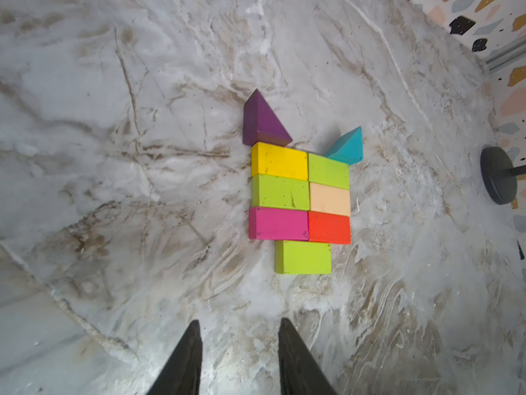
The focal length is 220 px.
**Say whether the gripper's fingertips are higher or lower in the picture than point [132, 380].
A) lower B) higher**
B)

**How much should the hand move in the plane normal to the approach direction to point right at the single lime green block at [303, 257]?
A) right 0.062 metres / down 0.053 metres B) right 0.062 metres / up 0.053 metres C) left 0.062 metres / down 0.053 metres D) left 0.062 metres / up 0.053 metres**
A)

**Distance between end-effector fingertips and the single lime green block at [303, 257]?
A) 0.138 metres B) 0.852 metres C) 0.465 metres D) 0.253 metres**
A)

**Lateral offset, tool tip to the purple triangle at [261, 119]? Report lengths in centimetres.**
right 1.9 centimetres

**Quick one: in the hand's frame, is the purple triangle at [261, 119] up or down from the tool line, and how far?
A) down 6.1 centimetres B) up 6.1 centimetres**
B)

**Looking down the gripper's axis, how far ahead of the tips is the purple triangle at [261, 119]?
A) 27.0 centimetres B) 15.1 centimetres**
B)

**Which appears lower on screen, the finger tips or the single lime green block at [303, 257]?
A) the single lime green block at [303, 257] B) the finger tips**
B)

